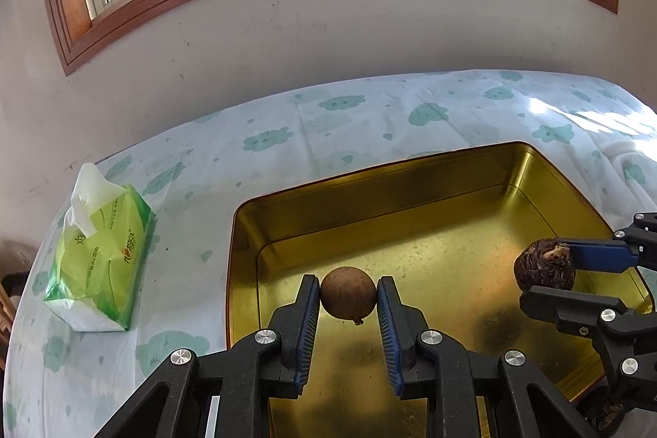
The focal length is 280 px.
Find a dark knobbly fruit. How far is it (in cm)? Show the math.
Position in the image: (348, 295)
Opposite edges: (339, 318), (357, 268)
Size in the image = sqrt((357 - 339)^2 + (318 - 268)^2) = 53 px
True size ≈ 2.3 cm
Depth = focal length * true size / size in the image = 280 * 2.3 / 53 = 12.2 cm
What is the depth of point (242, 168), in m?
0.30
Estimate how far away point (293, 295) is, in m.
0.18
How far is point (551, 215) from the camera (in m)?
0.18
